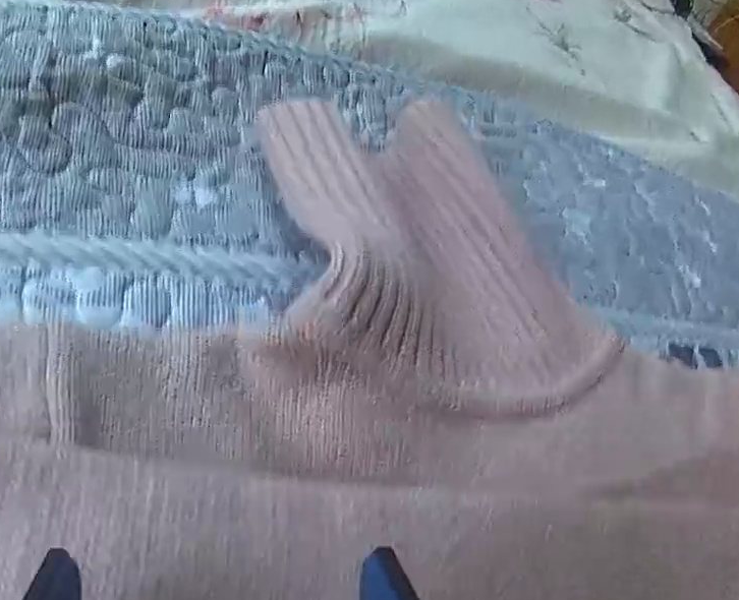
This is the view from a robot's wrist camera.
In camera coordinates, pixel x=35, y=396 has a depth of 15 centimeters.
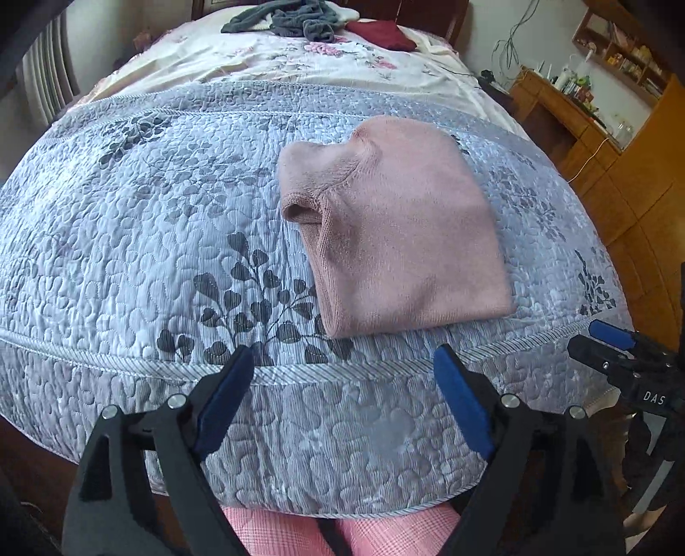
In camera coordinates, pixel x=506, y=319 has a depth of 28 centimeters.
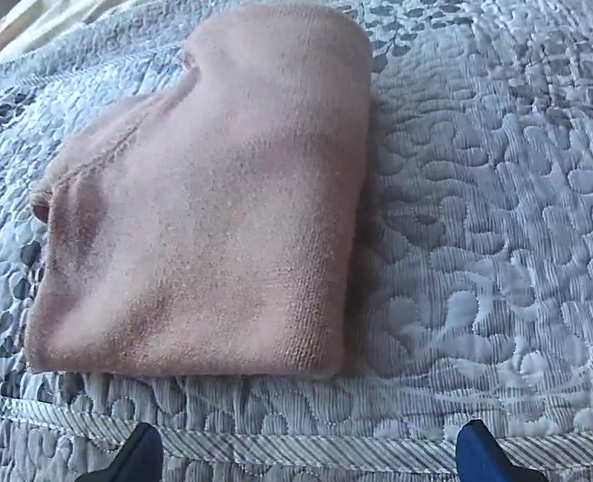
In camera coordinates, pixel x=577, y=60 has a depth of 31 centimeters.
